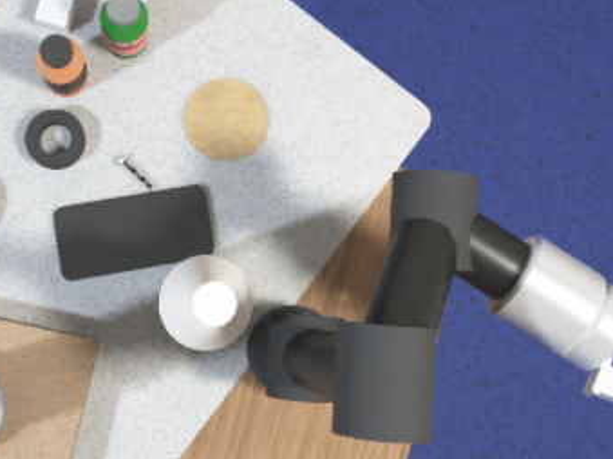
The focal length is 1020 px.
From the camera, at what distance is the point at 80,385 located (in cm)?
95.8

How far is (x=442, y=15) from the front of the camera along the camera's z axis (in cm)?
185.5

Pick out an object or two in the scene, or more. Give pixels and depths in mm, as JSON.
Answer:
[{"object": "box", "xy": [28, 378], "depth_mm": 951}, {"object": "coaster", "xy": [225, 120], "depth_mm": 1030}]

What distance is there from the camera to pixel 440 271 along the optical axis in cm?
74.1

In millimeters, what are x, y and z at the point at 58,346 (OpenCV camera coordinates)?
(-230, 108, 957)

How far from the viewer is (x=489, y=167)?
6.068ft

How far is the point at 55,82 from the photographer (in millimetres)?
936

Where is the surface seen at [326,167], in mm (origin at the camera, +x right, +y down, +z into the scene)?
(20, -64, 1046)

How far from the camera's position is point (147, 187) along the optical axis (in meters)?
1.013

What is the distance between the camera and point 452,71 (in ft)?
6.073

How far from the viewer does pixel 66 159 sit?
0.989 m
